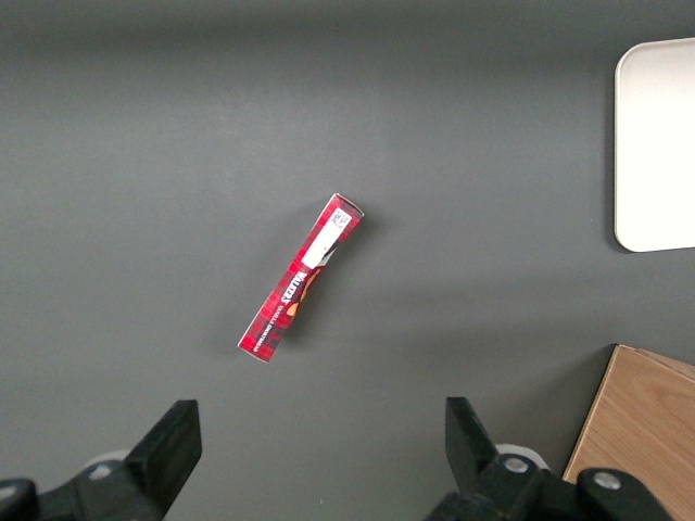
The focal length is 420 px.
Out of the surface at (514, 270) and the surface at (149, 449), closest to the camera is the surface at (149, 449).
The camera's distance to the surface at (678, 226) comes out to 56.4 cm.
Relative to the camera, the surface at (75, 426) sits at a depth of 59.4 cm.
The camera sees the surface at (455, 205) at a depth of 55.3 cm.
Relative to the camera, the surface at (323, 282) sits at a depth of 58.0 cm.
